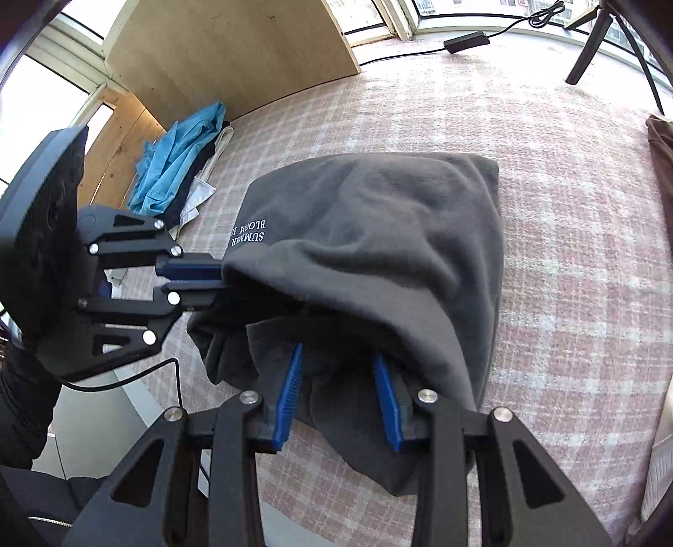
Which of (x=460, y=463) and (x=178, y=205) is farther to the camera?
(x=178, y=205)

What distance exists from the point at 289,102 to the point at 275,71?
72 mm

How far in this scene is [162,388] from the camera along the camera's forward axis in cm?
29.5

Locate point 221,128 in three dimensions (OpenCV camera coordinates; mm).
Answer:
(-230, -300, 406)

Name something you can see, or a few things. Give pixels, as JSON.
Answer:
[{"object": "wooden board", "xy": [219, 46]}, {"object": "sweatshirt", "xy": [379, 211]}]

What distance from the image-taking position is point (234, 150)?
385 millimetres

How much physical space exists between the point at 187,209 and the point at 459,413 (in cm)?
46.0

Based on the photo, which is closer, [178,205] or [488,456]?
[488,456]

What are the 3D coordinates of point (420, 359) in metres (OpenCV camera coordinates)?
(0.031, 0.029, 0.089)

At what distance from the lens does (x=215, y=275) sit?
11.9 cm

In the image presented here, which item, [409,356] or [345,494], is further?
[345,494]

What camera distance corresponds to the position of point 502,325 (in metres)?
0.148

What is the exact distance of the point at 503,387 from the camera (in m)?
0.136

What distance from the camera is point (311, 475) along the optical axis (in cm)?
16.7

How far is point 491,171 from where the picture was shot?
161 millimetres

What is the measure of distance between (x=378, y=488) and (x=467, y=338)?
0.420 feet

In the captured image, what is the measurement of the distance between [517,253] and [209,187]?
16.97 inches

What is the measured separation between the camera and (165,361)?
0.290m
